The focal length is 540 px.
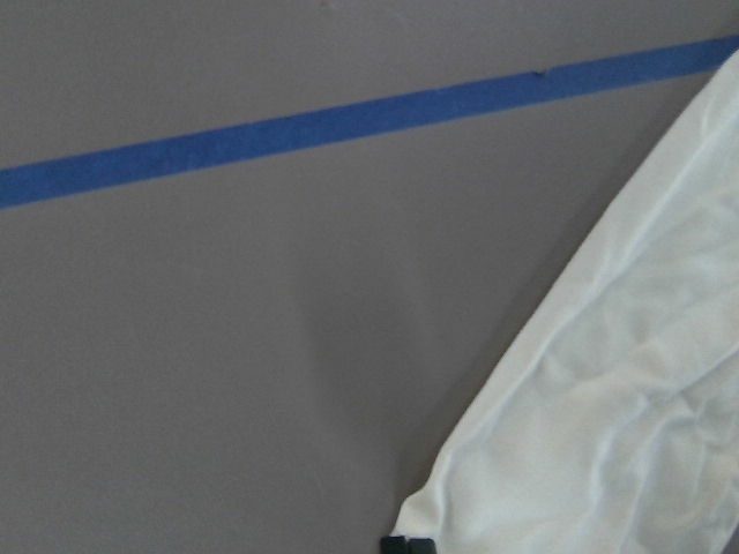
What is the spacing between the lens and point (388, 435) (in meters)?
0.164

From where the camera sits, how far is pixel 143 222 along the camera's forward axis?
5.88 inches

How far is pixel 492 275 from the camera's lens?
168mm

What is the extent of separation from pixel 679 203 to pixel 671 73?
0.044 m

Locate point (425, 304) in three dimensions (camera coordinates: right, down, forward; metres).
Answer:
(0.017, 0.007, 0.164)

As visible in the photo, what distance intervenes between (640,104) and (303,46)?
10.9 cm

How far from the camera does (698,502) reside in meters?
0.179

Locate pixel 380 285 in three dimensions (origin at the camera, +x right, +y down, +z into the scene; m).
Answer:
(0.003, 0.002, 0.162)

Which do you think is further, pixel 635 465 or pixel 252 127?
pixel 635 465

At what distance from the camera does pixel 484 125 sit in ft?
0.542

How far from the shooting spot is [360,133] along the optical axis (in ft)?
0.521

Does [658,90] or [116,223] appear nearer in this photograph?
[116,223]

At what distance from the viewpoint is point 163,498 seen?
0.153m

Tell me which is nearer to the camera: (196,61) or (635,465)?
(196,61)

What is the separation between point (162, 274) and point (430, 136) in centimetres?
8.8

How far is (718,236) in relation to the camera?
17.6cm

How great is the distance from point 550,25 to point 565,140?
0.117ft

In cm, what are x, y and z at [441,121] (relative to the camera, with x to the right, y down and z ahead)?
(2.2, -4.8, 16.3)

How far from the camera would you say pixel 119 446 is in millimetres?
151

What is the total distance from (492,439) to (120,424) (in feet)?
0.361

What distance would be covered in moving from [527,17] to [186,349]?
14.3 centimetres
